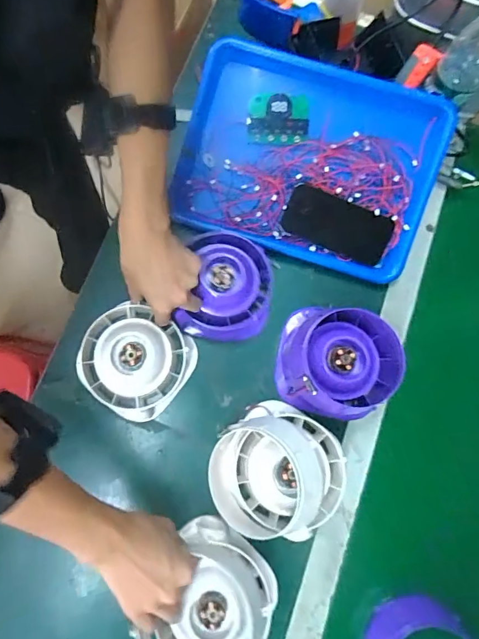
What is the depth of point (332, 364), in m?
0.50
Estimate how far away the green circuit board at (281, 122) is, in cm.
61.0
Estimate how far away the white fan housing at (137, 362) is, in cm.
56.3
